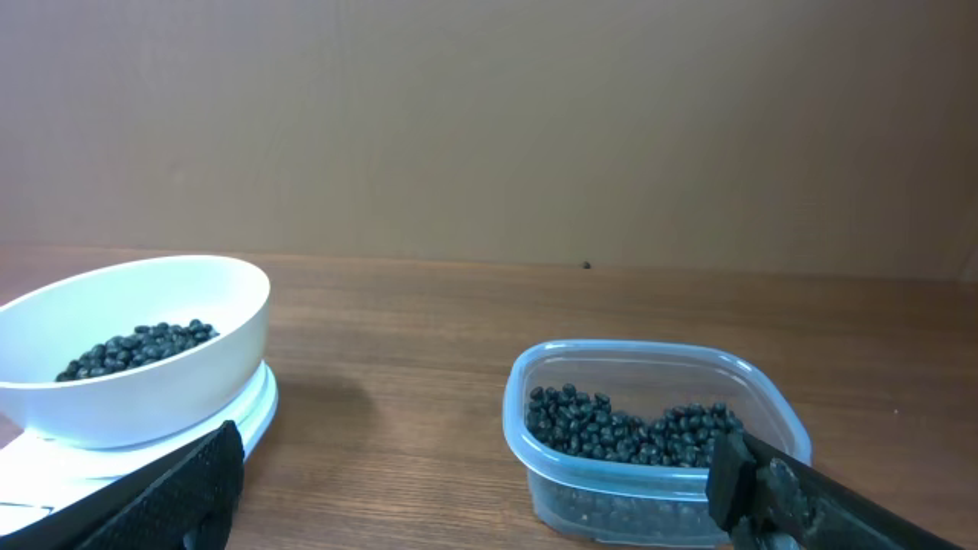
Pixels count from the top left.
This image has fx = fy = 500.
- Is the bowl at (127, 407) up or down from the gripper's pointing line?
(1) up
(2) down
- 2
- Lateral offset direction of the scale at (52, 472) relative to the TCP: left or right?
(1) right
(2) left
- 2
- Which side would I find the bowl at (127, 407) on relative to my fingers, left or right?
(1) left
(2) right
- 1
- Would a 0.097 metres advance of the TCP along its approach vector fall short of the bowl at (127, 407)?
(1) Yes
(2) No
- 1
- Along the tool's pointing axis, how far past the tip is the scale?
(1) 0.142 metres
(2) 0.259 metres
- 1
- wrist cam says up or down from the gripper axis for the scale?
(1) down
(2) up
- 1
